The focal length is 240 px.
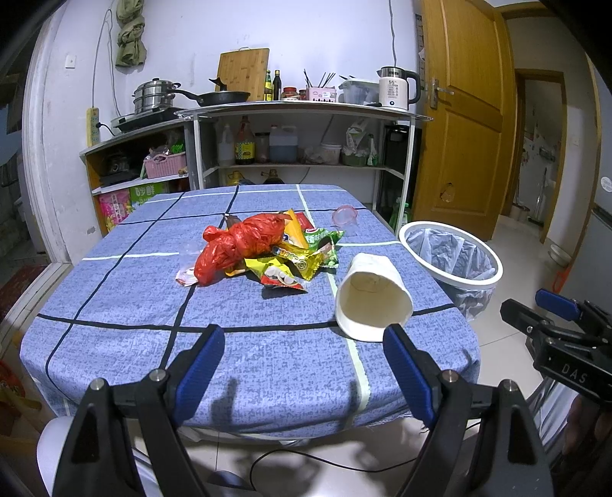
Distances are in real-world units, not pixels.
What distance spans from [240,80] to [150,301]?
1.367 m

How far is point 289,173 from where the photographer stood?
1.408 meters

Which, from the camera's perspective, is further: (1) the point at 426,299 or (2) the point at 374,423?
(1) the point at 426,299

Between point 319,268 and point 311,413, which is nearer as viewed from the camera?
point 311,413

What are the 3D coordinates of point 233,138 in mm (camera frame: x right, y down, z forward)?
(-381, -685, 1138)

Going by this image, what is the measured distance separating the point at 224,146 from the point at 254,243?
3.718 feet

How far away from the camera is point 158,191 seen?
1.020 m

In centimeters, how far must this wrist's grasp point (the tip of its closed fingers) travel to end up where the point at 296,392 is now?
6.7

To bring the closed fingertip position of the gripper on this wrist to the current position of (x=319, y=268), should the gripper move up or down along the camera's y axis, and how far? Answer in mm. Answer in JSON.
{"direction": "up", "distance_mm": 26}

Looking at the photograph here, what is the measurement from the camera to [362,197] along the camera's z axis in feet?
5.069

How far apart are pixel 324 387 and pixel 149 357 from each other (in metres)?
0.156

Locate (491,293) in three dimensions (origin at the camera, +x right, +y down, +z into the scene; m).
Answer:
(0.345, 0.057, 0.323)

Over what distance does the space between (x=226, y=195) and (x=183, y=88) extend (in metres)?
1.195

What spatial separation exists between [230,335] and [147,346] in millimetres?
85

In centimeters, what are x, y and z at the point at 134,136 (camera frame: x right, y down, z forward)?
(-80.8, -60.5, 78.9)

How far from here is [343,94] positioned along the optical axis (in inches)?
43.53

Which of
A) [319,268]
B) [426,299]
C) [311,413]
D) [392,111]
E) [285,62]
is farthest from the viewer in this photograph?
[285,62]

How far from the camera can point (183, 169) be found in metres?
0.923

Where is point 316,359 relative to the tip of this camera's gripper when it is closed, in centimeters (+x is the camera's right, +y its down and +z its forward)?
(1.2, 4.6, 5.5)

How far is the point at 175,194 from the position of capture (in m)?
0.600

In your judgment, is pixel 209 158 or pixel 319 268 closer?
pixel 319 268

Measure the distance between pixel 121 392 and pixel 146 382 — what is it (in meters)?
0.013

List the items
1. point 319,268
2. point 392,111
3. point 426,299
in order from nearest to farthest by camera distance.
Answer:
1. point 426,299
2. point 319,268
3. point 392,111

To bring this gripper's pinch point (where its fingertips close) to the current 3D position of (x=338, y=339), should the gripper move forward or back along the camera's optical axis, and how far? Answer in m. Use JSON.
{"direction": "forward", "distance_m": 0.073}

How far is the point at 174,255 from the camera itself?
1.044 feet

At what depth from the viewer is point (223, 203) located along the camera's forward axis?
20.34 inches

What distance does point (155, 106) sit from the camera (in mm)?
840
